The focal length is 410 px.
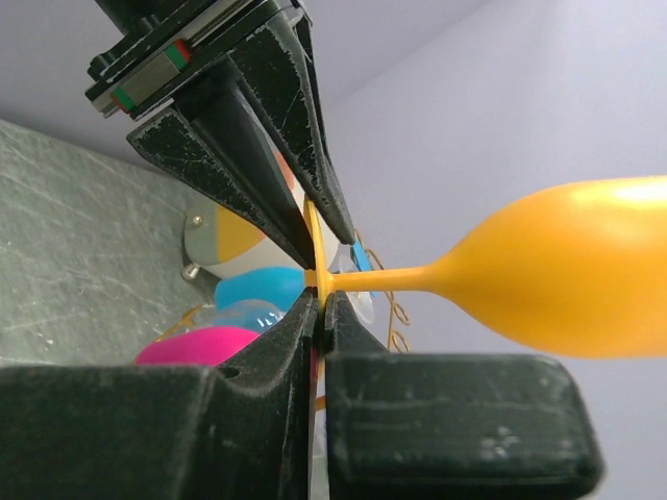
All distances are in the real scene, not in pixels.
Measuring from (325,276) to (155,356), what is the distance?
0.742ft

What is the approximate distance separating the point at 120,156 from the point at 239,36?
0.735 meters

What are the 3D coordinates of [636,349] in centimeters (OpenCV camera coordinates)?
(12.0, 4.2, 16.5)

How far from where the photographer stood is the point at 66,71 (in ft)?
1.809

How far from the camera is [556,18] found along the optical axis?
2.513 feet

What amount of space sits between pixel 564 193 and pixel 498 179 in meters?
0.644

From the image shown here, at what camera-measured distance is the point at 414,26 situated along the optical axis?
779 millimetres

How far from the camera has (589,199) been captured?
0.163 m

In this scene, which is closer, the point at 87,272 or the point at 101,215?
the point at 87,272

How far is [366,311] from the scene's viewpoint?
0.379 metres

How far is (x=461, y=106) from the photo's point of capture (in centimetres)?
80.9

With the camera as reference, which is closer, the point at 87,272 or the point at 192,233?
the point at 87,272

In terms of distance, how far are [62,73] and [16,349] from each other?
37.0cm

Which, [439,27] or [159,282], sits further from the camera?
[439,27]

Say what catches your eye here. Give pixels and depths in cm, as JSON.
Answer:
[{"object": "bowl", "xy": [563, 271], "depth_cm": 15.3}]

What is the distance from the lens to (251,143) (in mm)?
168

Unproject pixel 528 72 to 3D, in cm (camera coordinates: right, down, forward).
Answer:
(35.7, -33.2, 77.2)

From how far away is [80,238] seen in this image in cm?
56.4
